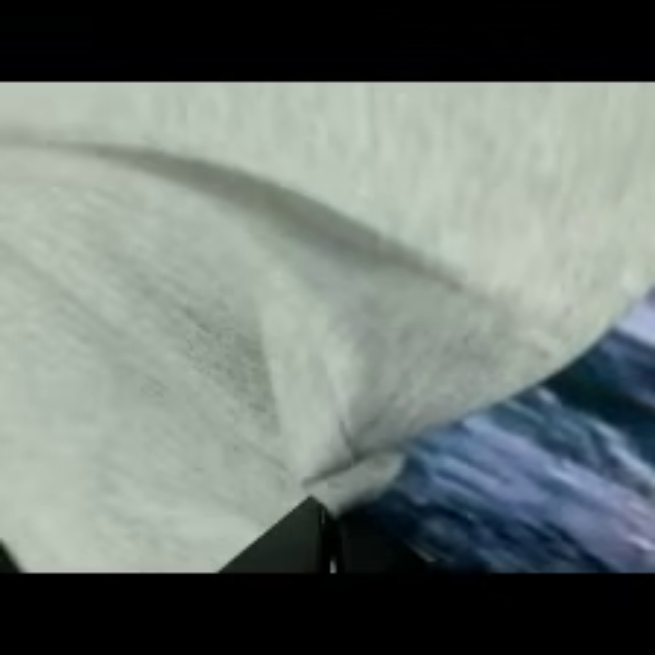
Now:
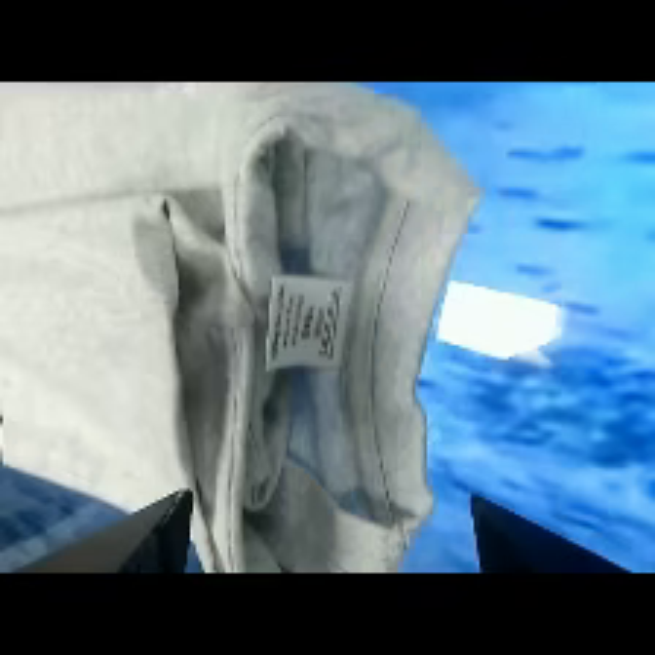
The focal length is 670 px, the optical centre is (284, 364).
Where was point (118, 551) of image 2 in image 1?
on the gripper
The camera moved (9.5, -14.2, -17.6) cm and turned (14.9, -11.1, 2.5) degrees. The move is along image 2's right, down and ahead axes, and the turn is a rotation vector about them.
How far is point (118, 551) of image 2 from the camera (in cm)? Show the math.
In image 1: it moves with the camera, so can't triangulate
Estimated depth ≈ 12.3 cm
